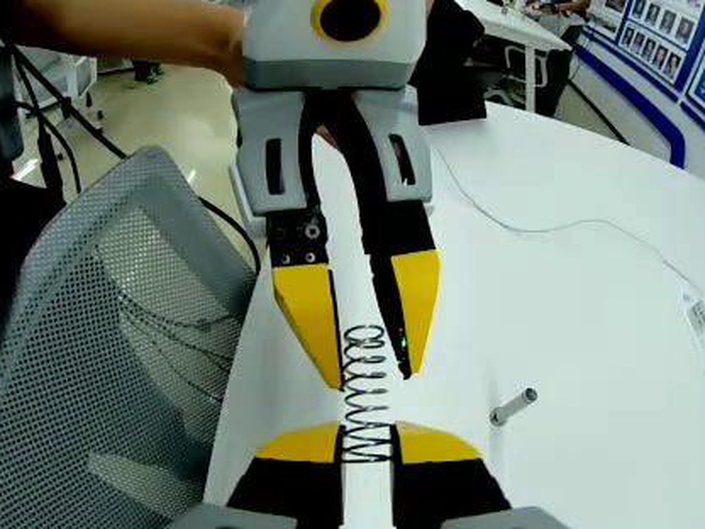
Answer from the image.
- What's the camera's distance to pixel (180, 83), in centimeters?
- 245.7 cm
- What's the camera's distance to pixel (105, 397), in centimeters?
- 21.1 cm
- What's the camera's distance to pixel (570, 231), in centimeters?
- 42.5 cm
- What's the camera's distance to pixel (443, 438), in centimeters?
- 9.2 cm
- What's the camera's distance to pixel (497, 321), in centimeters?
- 32.8 cm
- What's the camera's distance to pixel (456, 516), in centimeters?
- 5.6 cm
